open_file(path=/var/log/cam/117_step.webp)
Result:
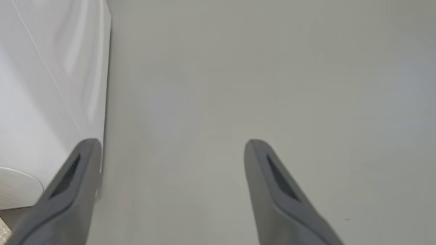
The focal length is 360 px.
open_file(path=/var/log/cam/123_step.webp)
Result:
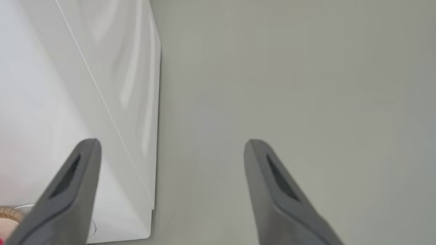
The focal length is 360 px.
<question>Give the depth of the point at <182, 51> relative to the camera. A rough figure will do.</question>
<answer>29 inches</answer>
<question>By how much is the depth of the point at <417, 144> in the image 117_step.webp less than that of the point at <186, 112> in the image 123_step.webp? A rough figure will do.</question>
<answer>4 inches</answer>
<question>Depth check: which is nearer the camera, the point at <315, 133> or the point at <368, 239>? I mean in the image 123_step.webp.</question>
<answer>the point at <368, 239></answer>
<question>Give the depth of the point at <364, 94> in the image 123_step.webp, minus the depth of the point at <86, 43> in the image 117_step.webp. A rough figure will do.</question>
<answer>3 inches</answer>
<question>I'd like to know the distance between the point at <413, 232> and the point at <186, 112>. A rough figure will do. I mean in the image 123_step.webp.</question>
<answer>14 inches</answer>
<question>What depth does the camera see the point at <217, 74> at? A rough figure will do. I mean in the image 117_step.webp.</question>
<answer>25 inches</answer>
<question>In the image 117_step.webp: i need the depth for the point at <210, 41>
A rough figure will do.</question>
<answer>27 inches</answer>
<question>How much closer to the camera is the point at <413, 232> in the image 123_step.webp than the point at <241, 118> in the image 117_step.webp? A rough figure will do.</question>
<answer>5 inches</answer>
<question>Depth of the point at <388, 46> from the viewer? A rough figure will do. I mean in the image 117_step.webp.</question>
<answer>25 inches</answer>
